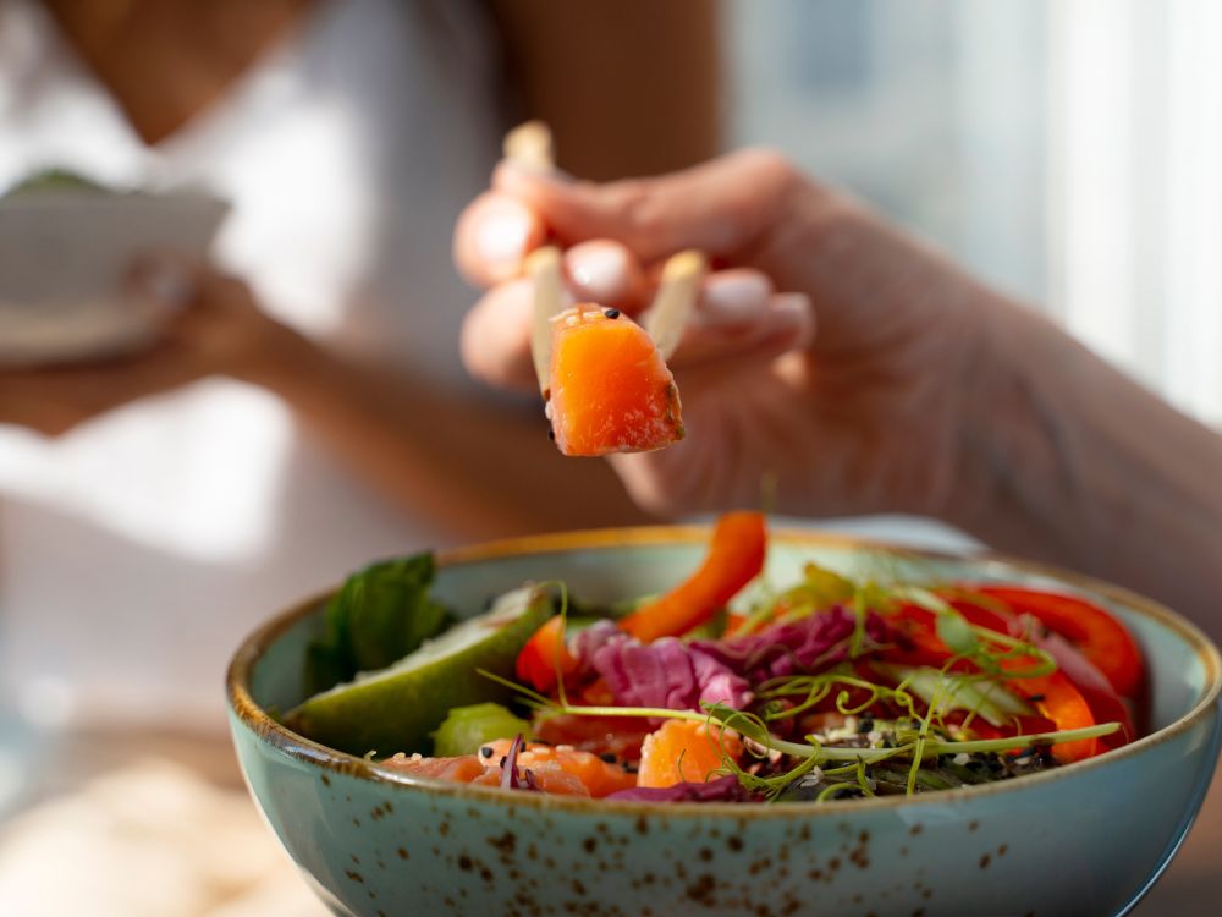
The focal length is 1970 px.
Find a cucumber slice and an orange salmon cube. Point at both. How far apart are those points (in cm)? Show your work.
Cucumber slice: at (424, 681), depth ≈ 33.6 cm
Orange salmon cube: at (609, 385), depth ≈ 29.2 cm
Offset across the image ≈ 5.8 cm
Depth offset = 33.6 - 29.2 = 4.4 cm
Total distance = √(offset across the image² + depth offset²) = √(5.8² + 4.4²) = 7.3 cm
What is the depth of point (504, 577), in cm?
39.3
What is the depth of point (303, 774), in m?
0.28
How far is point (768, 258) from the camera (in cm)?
49.5
